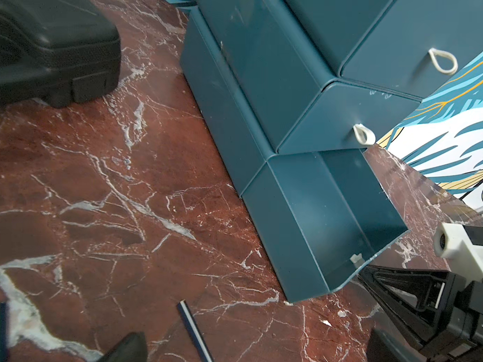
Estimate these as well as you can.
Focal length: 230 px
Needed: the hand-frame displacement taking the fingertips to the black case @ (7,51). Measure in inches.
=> left: 7.3 inches, up: 4.2 inches and forward: 5.6 inches
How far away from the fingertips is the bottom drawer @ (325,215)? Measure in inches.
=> 9.9 inches
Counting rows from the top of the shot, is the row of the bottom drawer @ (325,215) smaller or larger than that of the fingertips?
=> smaller
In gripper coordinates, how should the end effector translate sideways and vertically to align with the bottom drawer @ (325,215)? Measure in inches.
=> right: 3.7 inches and down: 2.6 inches
